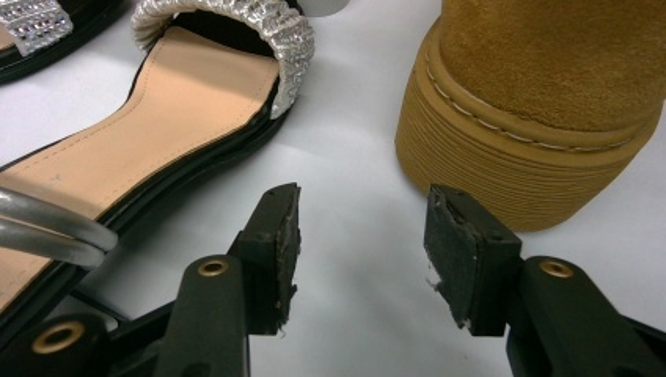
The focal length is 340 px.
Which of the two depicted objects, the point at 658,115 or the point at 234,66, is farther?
the point at 234,66

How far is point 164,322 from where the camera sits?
64 millimetres

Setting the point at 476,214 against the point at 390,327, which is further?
the point at 390,327

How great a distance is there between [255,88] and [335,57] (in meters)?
0.06

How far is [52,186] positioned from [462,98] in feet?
0.43

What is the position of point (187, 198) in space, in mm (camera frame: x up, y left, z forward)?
(-5, 64, 150)

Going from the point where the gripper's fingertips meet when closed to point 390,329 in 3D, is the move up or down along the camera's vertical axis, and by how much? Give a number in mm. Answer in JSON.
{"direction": "down", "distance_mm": 43}

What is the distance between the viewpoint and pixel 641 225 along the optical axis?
0.14 metres

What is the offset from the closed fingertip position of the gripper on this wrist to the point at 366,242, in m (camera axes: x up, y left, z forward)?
(-0.015, -0.005, 0.025)

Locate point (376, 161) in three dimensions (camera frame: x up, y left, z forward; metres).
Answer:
(0.012, -0.020, 0.157)

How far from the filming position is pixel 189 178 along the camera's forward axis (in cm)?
13.0

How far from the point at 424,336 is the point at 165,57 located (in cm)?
17.9

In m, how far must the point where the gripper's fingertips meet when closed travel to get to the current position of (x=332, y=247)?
0.03

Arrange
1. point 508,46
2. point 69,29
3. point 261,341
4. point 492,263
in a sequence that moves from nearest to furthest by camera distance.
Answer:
1. point 492,263
2. point 508,46
3. point 261,341
4. point 69,29

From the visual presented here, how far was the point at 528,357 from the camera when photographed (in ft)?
0.20

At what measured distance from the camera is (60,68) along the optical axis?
19.9 centimetres

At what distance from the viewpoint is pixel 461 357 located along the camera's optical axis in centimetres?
11.5

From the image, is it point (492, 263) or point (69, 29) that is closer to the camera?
point (492, 263)

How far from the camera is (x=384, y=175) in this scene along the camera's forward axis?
15.3 centimetres

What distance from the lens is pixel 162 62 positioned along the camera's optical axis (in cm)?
17.5

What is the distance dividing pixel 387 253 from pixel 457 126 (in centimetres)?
5.5

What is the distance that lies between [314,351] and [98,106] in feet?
0.55

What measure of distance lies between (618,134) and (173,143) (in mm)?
150

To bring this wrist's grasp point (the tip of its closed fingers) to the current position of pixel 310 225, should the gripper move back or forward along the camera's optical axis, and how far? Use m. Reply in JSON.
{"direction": "forward", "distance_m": 0.029}

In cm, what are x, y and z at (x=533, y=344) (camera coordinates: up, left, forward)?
(-2.8, -3.6, 6.1)

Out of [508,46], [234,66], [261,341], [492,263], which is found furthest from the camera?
[234,66]

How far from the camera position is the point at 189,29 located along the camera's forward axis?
18.5cm
